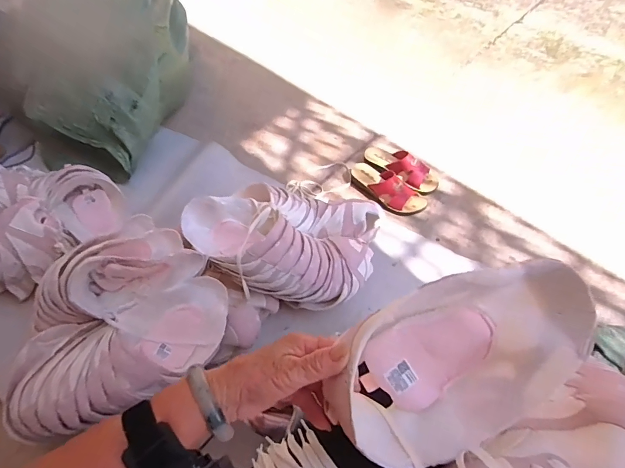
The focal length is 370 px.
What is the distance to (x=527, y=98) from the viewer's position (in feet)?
4.661

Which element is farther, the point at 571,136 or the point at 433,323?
the point at 571,136

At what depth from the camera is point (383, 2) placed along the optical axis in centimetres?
169.3

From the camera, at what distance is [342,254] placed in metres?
0.791

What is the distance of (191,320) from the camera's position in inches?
27.33

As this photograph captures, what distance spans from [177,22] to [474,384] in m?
1.354

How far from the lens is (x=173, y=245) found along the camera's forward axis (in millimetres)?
733

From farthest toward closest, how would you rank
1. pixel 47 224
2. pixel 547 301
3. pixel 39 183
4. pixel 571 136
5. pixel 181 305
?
pixel 571 136, pixel 39 183, pixel 47 224, pixel 181 305, pixel 547 301

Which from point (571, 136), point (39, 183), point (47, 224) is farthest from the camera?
point (571, 136)

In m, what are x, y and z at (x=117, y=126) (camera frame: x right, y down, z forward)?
(-0.530, -0.292, 1.012)

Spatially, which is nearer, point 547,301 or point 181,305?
point 547,301

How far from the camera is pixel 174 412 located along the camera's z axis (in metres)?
0.283

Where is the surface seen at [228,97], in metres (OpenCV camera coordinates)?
(-0.291, -0.473, 1.295)

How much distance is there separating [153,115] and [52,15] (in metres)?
0.531

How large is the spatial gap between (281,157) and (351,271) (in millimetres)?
506

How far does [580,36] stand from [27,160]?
6.692 ft

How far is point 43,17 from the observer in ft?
3.891

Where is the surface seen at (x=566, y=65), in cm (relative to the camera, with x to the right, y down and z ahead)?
(93.4, -61.8, 136.7)

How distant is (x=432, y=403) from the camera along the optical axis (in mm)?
340

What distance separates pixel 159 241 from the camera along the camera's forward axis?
72.4 centimetres

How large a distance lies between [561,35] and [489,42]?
30.2cm

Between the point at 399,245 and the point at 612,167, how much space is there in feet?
3.088

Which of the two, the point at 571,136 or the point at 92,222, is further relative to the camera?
the point at 571,136
